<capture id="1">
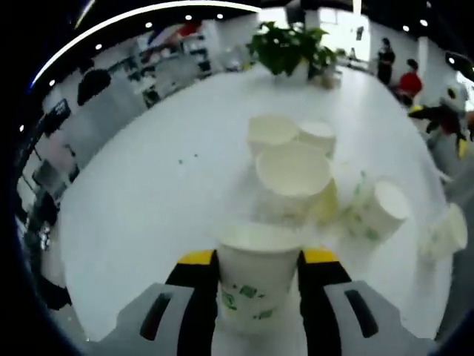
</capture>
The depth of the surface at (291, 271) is 8.8 cm.
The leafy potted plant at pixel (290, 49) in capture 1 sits 40.7 cm from the camera.
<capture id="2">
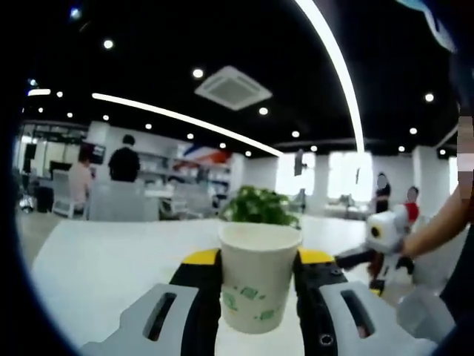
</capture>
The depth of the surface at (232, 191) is 643.3 cm.
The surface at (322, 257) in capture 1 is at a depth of 8.1 cm.
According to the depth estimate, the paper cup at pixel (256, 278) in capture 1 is 8.0 cm from the camera.
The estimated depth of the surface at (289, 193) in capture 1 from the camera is 12.7 cm.
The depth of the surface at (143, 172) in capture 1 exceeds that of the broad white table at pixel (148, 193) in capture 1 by 4.2 cm.
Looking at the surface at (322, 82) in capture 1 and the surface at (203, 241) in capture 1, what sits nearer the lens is the surface at (203, 241) in capture 1.
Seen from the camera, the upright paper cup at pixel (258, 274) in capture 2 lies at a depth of 7.8 cm.
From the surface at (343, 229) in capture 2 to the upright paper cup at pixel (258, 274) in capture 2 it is 139.1 cm.
